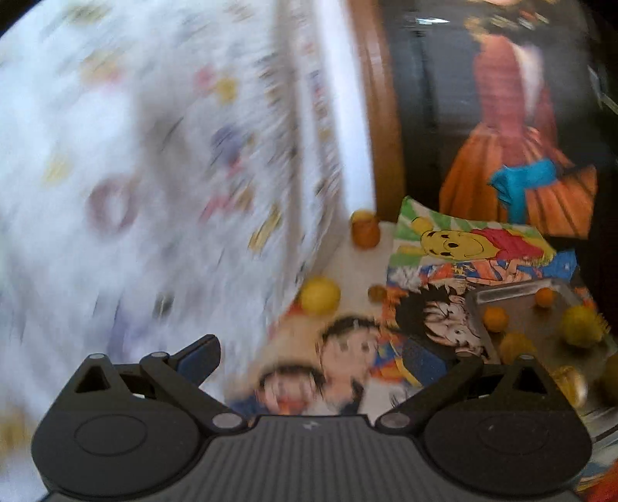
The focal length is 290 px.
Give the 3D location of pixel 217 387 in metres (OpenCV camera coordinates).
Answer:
(-0.082, 0.104, 0.227)

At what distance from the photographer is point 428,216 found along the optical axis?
2.117 feet

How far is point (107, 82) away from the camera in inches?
4.47

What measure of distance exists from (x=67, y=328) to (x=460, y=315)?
433 millimetres

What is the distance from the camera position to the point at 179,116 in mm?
172

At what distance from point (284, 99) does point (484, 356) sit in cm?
39.3

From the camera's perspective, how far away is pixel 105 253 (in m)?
0.135

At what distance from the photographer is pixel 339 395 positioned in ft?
0.944

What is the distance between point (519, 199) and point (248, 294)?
2.843 feet

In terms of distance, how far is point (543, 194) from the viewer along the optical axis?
662mm

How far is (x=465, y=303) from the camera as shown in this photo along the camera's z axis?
1.228ft

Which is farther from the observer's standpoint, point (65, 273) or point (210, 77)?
point (210, 77)

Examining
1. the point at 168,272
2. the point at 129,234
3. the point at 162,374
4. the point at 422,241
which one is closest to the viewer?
the point at 162,374

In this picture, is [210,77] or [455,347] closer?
[210,77]

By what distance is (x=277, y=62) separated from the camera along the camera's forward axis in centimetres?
27.2

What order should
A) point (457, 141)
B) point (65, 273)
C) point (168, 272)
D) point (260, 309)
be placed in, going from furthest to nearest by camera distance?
1. point (457, 141)
2. point (260, 309)
3. point (168, 272)
4. point (65, 273)

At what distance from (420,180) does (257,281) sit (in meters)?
0.711

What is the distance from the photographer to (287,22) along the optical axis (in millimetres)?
322

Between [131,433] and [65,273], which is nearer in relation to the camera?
[131,433]

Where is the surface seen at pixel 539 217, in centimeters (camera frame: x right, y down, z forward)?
(74.0, -16.5, 69.9)

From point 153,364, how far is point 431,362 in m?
0.106

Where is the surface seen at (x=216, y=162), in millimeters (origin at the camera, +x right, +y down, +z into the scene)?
(-78, -86, 215)

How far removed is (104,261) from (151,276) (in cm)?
3.7
